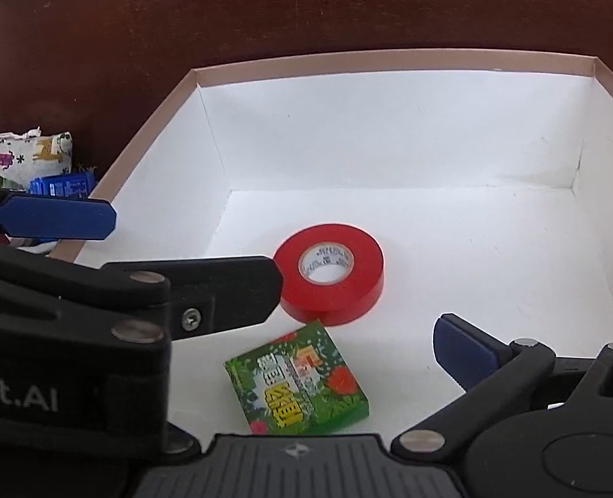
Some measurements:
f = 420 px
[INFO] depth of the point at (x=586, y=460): 47 millimetres.
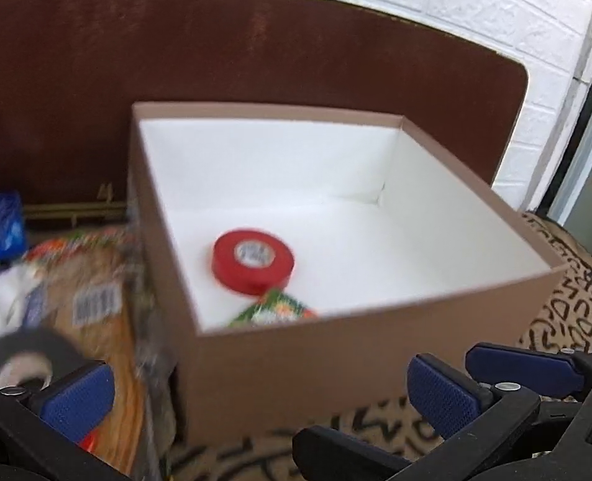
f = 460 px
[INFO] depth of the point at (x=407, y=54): 465 millimetres.
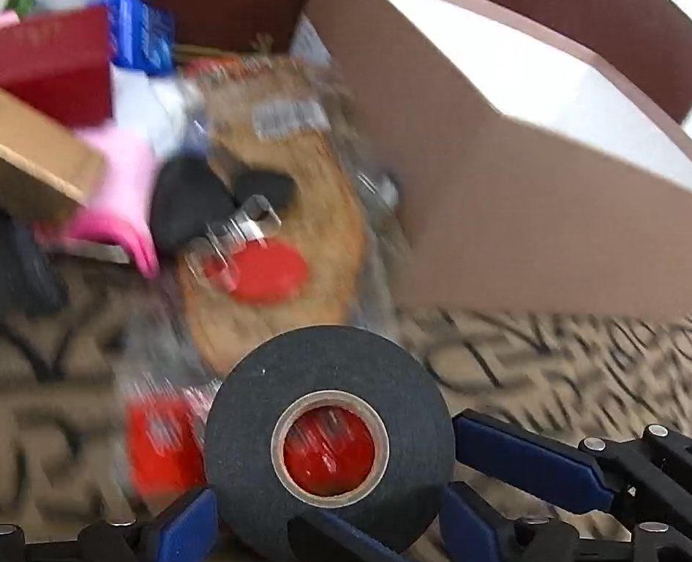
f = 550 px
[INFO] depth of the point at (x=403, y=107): 251 millimetres.
